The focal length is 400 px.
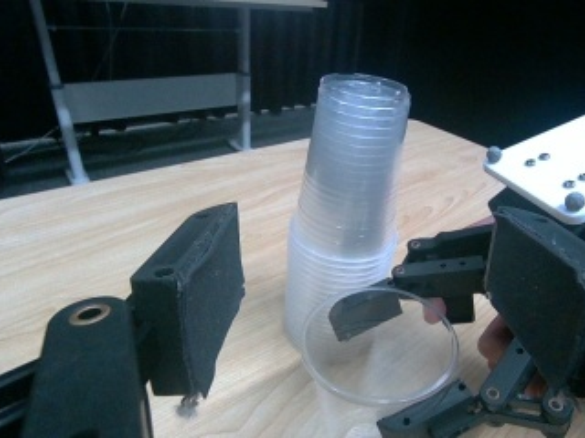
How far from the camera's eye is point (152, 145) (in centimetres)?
202.2

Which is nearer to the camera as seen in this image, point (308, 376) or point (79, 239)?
point (308, 376)

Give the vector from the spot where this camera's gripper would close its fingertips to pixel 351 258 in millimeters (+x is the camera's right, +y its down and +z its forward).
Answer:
(15, 16, 121)

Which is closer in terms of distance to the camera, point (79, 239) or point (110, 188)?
point (79, 239)

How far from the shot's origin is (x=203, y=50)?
1.970 meters

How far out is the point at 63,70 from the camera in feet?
5.698

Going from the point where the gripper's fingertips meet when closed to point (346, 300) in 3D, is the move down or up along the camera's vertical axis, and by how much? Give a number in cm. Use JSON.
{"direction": "down", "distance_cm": 3.6}

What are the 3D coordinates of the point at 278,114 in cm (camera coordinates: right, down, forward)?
(-8.2, -67.8, 258.0)

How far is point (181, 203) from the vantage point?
453mm

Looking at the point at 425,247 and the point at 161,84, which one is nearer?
the point at 425,247

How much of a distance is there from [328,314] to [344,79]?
0.128m

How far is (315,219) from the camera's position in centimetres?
23.2

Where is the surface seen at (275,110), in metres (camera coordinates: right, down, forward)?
(-0.106, -0.701, 2.581)

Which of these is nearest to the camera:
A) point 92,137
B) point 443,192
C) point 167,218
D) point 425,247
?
point 425,247

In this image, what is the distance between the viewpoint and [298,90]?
261.2 cm

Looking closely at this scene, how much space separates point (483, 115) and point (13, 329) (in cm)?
121.7

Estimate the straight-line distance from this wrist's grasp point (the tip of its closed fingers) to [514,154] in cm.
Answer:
10.4

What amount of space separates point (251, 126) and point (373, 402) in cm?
229.2

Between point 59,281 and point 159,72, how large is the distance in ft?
5.885

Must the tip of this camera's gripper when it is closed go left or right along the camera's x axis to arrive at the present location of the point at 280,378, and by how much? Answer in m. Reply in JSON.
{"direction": "left", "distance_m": 0.028}

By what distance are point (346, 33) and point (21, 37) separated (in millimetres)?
1768

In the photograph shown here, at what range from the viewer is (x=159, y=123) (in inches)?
88.16

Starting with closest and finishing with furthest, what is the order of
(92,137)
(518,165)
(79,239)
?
(518,165)
(79,239)
(92,137)

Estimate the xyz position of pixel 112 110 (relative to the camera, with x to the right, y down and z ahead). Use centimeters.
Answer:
(-70.4, -42.9, 163.0)

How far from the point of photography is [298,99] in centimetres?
264.9

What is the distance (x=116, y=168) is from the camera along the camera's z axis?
178.9 centimetres

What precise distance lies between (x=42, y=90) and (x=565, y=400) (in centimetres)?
221.3
